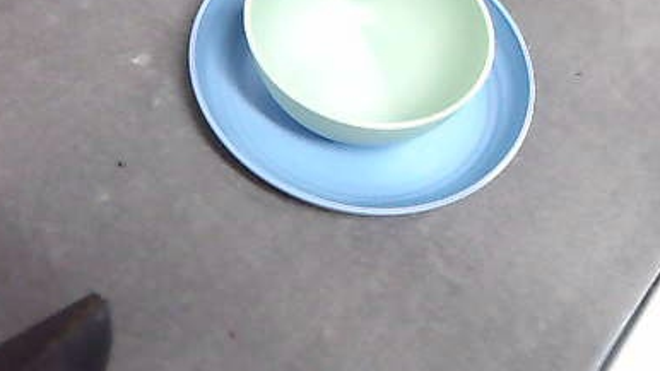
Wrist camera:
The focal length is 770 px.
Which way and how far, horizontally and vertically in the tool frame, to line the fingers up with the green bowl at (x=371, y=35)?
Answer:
Left by 1.9 centimetres / down by 4.5 centimetres
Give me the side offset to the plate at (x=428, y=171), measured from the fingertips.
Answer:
Right by 1.4 centimetres
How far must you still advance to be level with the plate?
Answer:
29.5 centimetres
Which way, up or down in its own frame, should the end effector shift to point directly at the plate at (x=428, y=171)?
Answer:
Down
